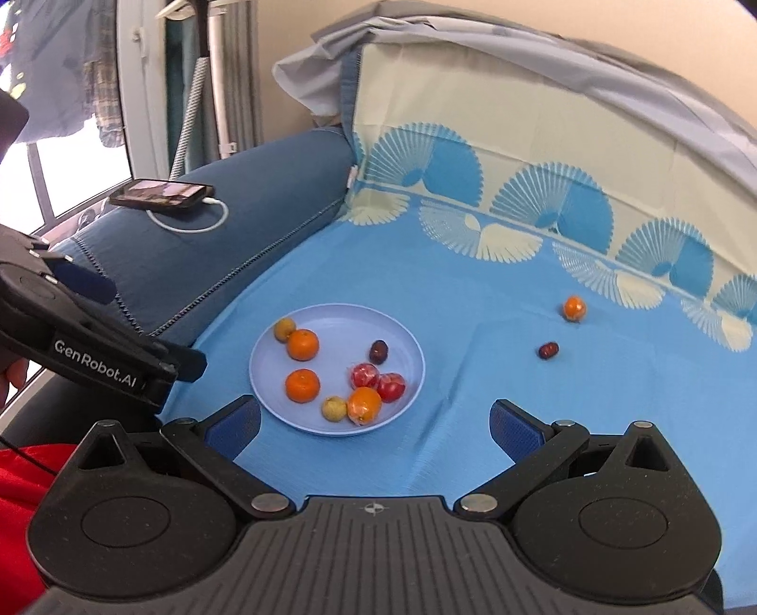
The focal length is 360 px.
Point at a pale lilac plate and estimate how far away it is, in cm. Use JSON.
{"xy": [402, 336], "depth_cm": 43.7}
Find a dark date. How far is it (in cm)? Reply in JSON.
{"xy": [547, 350], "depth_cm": 43.6}
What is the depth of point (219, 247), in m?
0.445
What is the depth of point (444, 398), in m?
0.387
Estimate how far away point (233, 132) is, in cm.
85.0
